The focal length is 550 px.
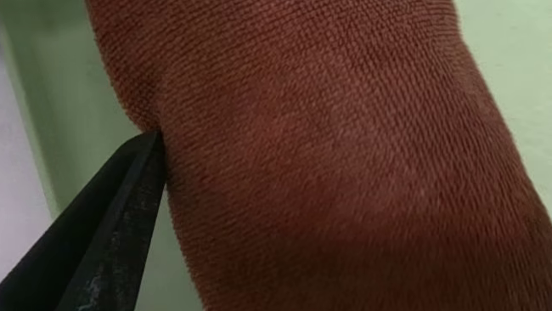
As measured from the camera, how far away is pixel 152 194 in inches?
4.33

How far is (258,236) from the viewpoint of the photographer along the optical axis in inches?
4.33

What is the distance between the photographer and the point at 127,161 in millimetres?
107

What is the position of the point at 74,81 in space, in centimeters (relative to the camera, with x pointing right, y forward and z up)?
(-6.1, 17.4, 2.2)

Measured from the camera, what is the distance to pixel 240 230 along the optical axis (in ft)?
0.364

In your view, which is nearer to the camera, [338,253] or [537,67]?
[338,253]

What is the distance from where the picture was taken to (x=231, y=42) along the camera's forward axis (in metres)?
0.112

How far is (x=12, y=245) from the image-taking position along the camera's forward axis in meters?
0.179

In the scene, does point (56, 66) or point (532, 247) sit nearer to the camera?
point (532, 247)

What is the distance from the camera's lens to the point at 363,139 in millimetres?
110

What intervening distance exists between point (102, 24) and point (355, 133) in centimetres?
5.9

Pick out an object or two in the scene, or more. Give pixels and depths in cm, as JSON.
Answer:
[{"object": "folded brown towel", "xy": [331, 154], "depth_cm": 10.9}]

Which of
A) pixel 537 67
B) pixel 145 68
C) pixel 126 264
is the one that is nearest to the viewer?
pixel 126 264

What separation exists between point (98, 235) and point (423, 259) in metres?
0.061

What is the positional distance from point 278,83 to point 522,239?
6.0 cm

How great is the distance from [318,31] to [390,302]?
5.7 cm

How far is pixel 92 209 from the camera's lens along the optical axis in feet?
0.309

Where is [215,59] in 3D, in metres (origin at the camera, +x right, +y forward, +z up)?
(-0.012, 0.113, 0.019)
